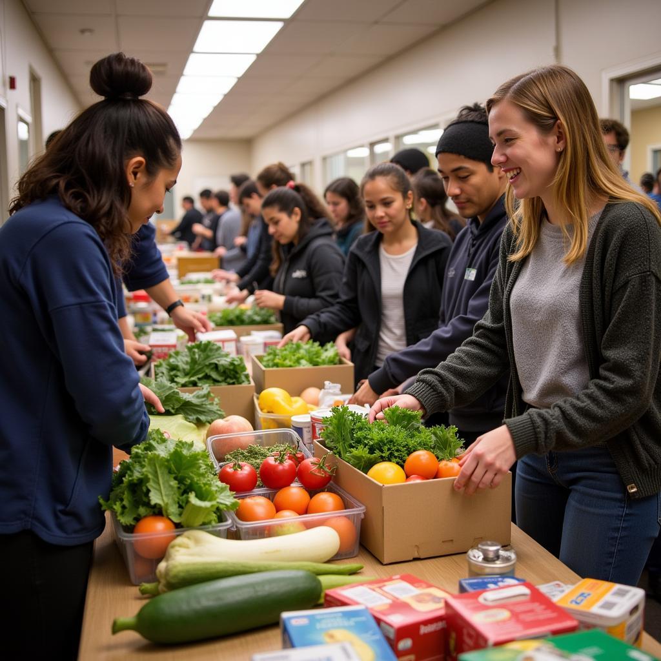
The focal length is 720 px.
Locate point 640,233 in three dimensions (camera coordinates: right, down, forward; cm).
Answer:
(62, -19, 144)

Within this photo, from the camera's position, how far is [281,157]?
14461mm

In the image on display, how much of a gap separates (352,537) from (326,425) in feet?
1.15

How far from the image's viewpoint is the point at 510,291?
5.76 ft

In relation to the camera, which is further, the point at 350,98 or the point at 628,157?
the point at 350,98

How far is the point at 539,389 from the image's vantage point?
5.41 ft

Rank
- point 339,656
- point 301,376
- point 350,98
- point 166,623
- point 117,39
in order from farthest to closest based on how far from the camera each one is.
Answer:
point 350,98 → point 117,39 → point 301,376 → point 166,623 → point 339,656

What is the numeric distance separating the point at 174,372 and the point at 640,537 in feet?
5.52

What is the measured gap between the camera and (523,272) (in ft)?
5.68

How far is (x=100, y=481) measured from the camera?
1470mm

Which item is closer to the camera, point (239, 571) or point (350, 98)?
point (239, 571)

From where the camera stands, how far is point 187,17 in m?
6.32

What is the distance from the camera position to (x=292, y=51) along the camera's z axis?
782cm

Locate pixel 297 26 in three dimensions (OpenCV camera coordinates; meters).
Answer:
(-0.31, -2.81, 6.69)

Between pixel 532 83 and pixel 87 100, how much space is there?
11022 millimetres

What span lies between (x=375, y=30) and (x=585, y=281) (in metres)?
6.12

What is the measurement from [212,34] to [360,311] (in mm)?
4701

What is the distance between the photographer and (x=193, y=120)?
1366cm

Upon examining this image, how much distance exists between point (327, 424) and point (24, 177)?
0.87 m

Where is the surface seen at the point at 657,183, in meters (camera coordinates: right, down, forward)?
(2.11, -0.95, 4.68)

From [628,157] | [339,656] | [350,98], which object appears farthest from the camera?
[350,98]

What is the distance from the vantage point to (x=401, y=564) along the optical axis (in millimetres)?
1509

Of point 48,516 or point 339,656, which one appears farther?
point 48,516
